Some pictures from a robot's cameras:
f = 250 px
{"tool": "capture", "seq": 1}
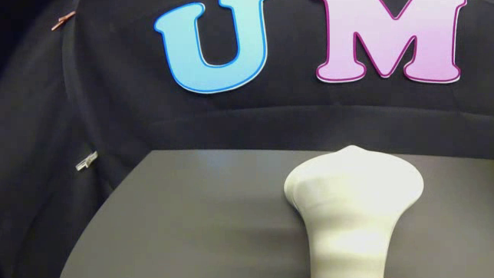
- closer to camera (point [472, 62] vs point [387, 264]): point [387, 264]
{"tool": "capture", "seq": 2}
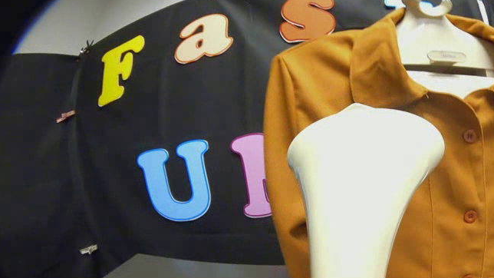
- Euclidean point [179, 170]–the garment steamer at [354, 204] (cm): 90.4
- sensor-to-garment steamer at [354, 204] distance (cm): 10.1
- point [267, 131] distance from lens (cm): 29.3
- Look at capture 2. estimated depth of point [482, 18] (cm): 60.1
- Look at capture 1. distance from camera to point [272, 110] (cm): 68.1
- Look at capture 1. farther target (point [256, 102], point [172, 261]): point [256, 102]
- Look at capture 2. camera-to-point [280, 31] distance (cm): 85.3
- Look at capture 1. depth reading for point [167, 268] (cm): 18.8
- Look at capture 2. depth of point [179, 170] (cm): 94.4
